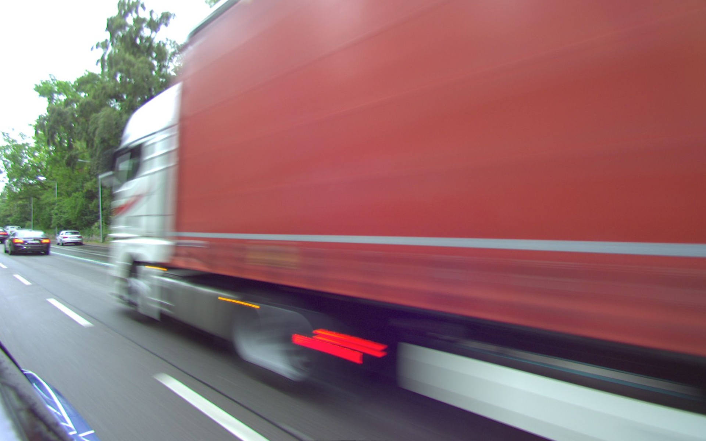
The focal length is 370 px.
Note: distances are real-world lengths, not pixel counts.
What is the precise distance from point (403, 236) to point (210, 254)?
130 inches

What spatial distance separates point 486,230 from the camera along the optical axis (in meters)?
2.02

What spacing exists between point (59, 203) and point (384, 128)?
64470 mm

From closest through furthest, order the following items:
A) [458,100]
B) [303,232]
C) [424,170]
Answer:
1. [458,100]
2. [424,170]
3. [303,232]

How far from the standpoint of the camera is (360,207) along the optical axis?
2695 millimetres

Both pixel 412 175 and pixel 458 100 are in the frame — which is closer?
pixel 458 100

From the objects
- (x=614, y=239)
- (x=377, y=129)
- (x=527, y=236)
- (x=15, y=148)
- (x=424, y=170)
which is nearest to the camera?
(x=614, y=239)

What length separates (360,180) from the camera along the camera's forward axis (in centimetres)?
273

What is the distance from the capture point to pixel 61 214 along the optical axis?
47.6 meters

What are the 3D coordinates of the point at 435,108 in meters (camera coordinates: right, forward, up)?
(0.55, 2.31, 0.68)

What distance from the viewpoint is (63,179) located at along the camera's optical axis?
184ft

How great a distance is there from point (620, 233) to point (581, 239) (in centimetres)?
15

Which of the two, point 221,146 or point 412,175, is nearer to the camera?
point 412,175

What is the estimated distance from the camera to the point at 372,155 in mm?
2665

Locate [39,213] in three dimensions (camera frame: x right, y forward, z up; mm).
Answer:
(-53083, 63272, 937)

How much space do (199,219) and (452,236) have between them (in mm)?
3387

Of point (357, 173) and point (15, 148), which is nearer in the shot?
point (357, 173)

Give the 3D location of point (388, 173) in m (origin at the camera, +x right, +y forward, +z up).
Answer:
(0.29, 2.56, 0.31)

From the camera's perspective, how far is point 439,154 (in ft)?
7.56

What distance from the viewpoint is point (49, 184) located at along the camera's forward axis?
63085 mm

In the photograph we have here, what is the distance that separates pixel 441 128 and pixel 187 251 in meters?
3.63

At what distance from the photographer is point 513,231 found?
1891 millimetres

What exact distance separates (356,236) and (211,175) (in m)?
2.40
